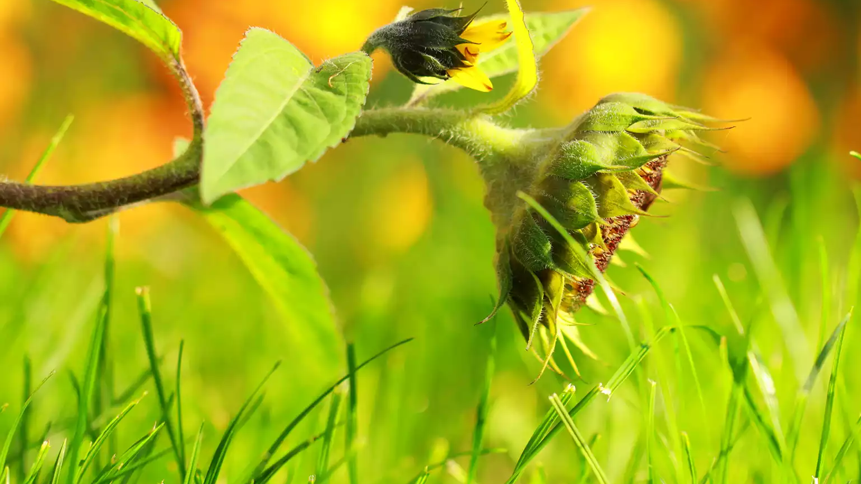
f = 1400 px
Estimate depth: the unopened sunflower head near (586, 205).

318 millimeters

